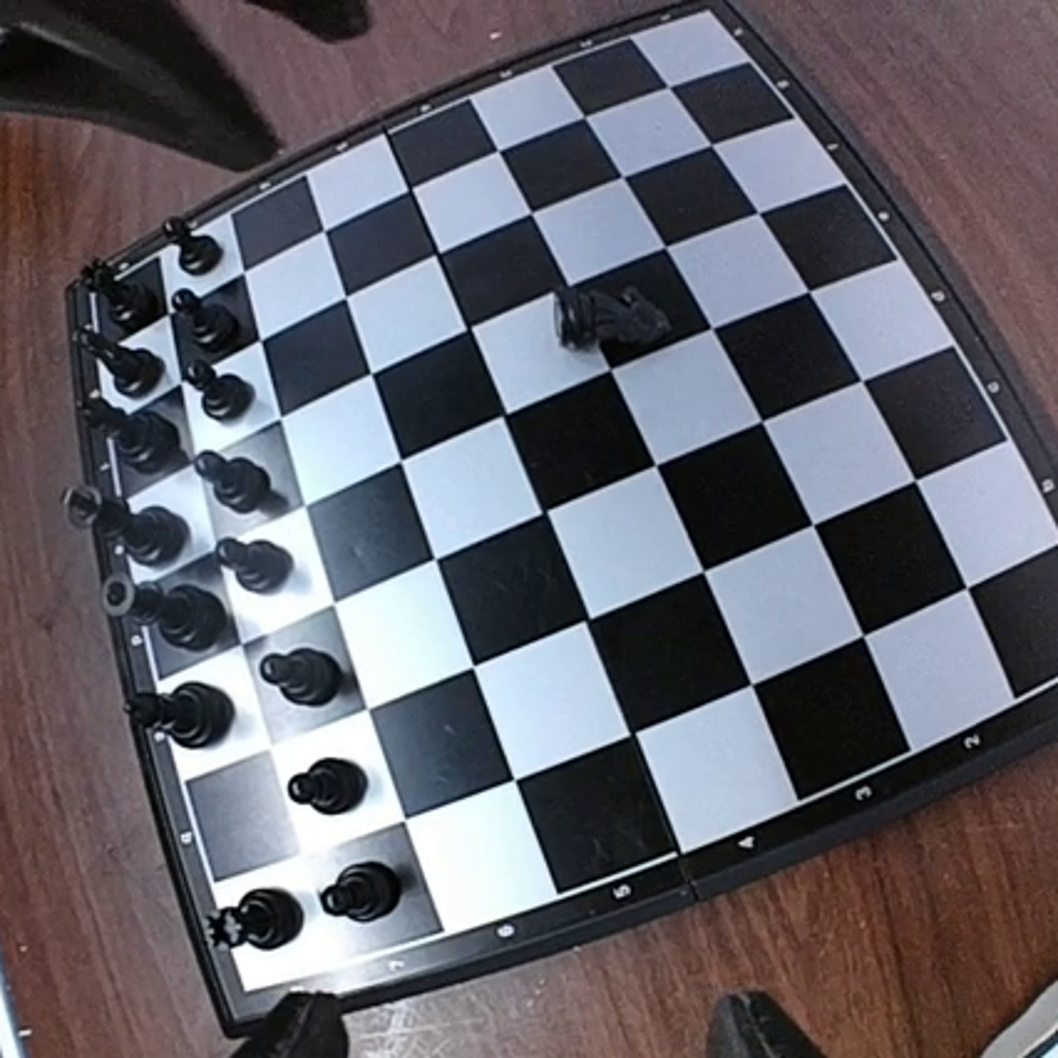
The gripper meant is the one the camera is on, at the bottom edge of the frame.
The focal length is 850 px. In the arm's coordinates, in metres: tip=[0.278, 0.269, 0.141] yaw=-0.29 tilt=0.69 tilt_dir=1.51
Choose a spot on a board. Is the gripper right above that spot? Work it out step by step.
Board: at (674, 609)
Spot straight below the gripper: (608, 921)
Offset right in the picture ~ 0.020 m
Offset up in the picture ~ 0.078 m
Picture right, in the arm's axes = (cos(yaw), sin(yaw)) = (cos(-0.29), sin(-0.29)) = (0.958, -0.286)
Picture up, in the arm's axes = (-sin(yaw), cos(yaw)) = (0.286, 0.958)
Move = offset right * picture right + offset up * picture up = 0.020 * (0.958, -0.286) + 0.078 * (0.286, 0.958) = (0.041, 0.069) m
New position = tip + move = (0.278, 0.269) + (0.041, 0.069) = (0.319, 0.338) m
Distance to move = sqrt(0.041**2 + 0.069**2) = 0.080 m
Lined up (within 0.02 m)? 0.080 >= 0.02, so no
